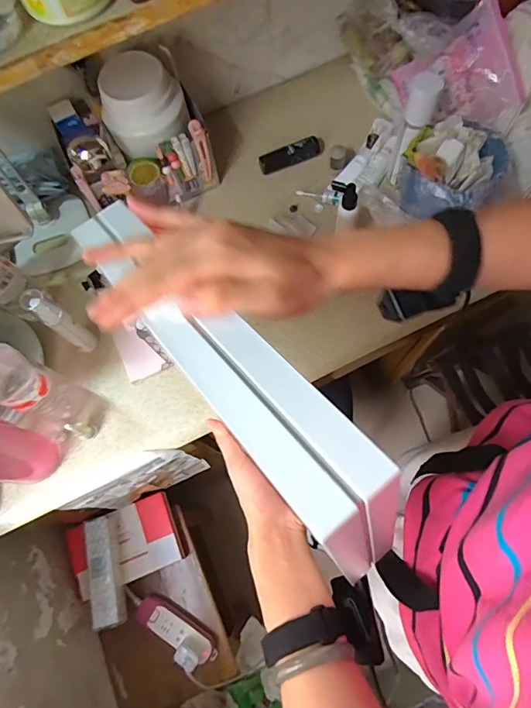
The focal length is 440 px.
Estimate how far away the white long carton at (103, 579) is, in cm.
84.7
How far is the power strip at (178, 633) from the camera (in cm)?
87.6
